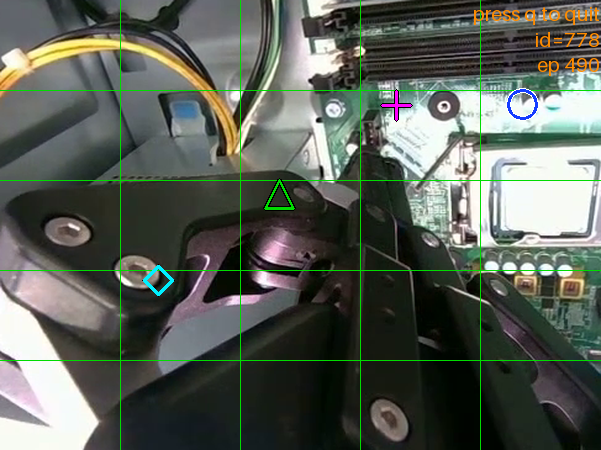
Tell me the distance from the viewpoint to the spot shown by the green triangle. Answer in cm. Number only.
10.9

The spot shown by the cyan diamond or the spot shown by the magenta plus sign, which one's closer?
spot shown by the cyan diamond

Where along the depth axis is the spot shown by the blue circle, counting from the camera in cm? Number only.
17.2

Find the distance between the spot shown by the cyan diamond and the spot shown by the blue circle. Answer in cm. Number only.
15.0

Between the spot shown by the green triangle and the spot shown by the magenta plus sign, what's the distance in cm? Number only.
9.9

